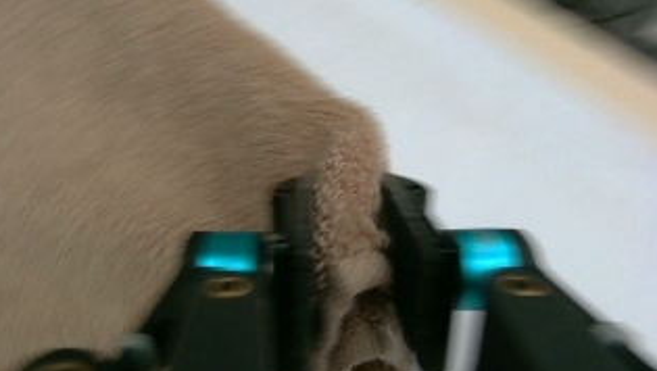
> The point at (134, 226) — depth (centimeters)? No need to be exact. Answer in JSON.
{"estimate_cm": 14}
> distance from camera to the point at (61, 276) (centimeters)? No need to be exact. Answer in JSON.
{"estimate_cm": 13}
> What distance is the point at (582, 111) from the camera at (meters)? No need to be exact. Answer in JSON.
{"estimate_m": 0.27}
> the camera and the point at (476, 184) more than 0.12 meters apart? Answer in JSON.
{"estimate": true}
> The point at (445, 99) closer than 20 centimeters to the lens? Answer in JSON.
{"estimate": false}
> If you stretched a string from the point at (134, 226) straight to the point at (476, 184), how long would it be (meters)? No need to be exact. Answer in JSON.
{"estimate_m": 0.16}
